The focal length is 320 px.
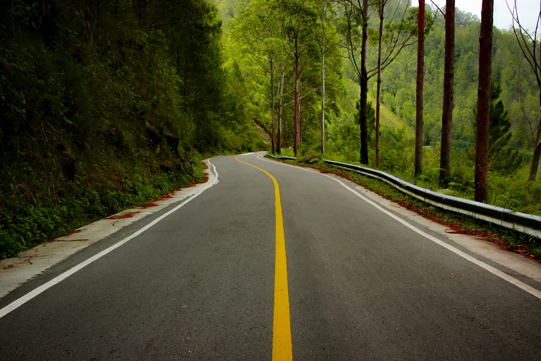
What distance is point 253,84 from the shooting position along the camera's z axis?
169ft

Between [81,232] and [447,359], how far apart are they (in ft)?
21.2

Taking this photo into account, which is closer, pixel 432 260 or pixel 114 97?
pixel 432 260

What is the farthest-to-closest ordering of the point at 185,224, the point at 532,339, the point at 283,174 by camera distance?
the point at 283,174 > the point at 185,224 > the point at 532,339

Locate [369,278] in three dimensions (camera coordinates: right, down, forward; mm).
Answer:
(1188, 1171, 3854)

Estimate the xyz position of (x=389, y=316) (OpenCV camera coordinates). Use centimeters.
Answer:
(110, 126, 299)

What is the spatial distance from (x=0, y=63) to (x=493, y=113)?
36.0 metres

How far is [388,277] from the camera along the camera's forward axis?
152 inches

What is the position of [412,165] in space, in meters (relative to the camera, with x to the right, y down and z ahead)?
(9.89, -1.02, 22.42)

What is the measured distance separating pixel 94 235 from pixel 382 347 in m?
5.57

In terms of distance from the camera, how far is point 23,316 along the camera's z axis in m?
3.06

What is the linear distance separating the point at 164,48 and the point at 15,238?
55.1 feet

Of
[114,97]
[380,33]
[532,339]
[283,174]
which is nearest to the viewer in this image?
[532,339]

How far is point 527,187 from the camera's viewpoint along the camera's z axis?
30.3ft

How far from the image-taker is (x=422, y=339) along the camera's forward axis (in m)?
2.63

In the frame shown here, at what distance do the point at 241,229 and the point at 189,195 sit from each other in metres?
5.55

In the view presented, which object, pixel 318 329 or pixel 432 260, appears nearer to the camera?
pixel 318 329

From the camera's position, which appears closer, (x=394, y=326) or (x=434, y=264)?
(x=394, y=326)

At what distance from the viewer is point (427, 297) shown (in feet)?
11.0

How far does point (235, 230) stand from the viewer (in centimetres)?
612

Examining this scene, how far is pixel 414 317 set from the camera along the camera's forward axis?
2.96 meters

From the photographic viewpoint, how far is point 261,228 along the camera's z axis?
20.5ft

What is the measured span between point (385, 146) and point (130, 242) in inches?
1321
